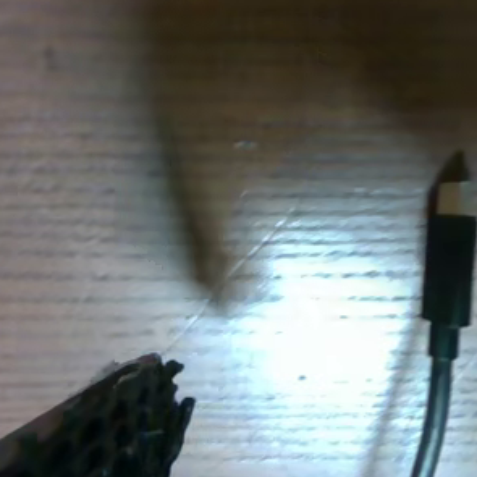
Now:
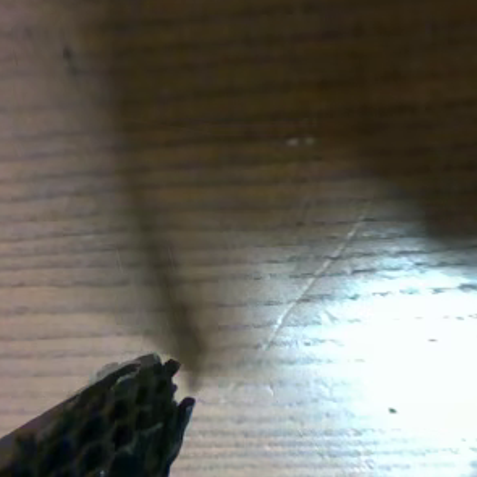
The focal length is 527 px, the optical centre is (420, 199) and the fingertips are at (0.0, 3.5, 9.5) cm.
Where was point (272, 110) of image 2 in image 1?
[225, 117]
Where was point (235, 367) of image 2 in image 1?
[166, 335]
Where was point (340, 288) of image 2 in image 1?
[265, 269]
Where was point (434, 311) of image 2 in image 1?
[342, 292]
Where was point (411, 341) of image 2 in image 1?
[322, 316]
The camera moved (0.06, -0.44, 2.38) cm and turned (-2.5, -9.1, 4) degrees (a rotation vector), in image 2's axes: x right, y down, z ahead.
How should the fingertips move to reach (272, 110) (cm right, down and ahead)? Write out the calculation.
In image 1: (225, 117)
Lens distortion: small
Without the rotation = (225, 117) rotated by (2.5, 9.1, -4) degrees = (309, 108)
Parallax in x = 309 - 272 = 37 px
Pixels from centre = 309 - 420 = -111 px
Depth = (focal length * move right - pixels from centre * move ahead) / parallax = (527 * 0.06 - (-111) * 2.38) / 37 = (31.62 - (-264.18)) / 37 = 295.8 / 37 = 8.0 cm
Right of the camera = (x - centre x) * depth / focal length = (272 - 420) * 8.0 / 527 = -2.2 cm
Down from the camera = (y - centre y) * depth / focal length = (110 - 199) * 8.0 / 527 = -1.4 cm
Offset = (right, down, depth) - fingertips = (-2.2, -1.4, 8.0) - (0.0, 3.5, 9.5) = (-2.2, -4.9, -1.5) cm
Between the fingers? no
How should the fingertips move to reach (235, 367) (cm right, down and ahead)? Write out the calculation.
In image 1: (166, 335)
Lens distortion: small
Without the rotation = (166, 335) rotated by (2.5, 9.1, -4) degrees = (273, 317)
Parallax in y = 317 - 367 = -50 px
Pixels from centre = 317 - 199 = 118 px
Depth = (focal length * move down - pixels from centre * move ahead) / parallax = (527 * (-0.44) - 118 * 2.38) / (-50) = (-231.88 - 280.84) / (-50) = -512.72 / (-50) = 10.3 cm
Right of the camera = (x - centre x) * depth / focal length = (235 - 420) * 10.3 / 527 = -3.6 cm
Down from the camera = (y - centre y) * depth / focal length = (367 - 199) * 10.3 / 527 = 3.3 cm
Offset = (right, down, depth) - fingertips = (-3.6, 3.3, 10.3) - (0.0, 3.5, 9.5) = (-3.6, -0.2, 0.8) cm
Between the fingers? maybe
